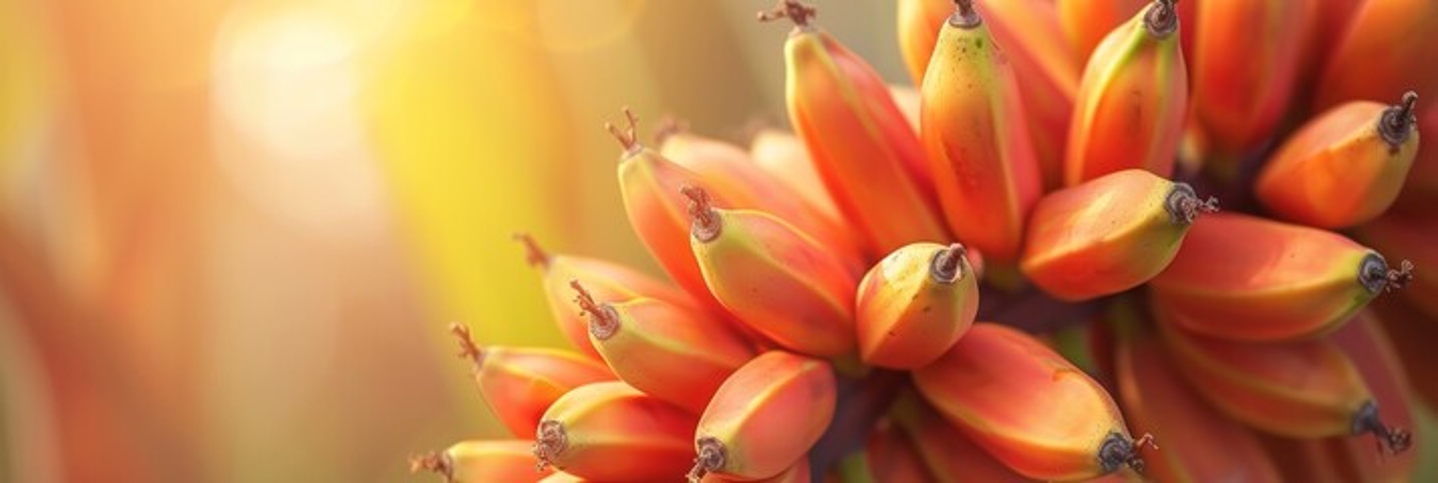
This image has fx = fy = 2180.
Can you estimate how wide the orange banana seen at (1267, 278) actually is, in cm? Leave out the unit.
3.7
How far from the camera would you say the orange banana seen at (1267, 278) is, in cm? Leave out the unit.
66.6
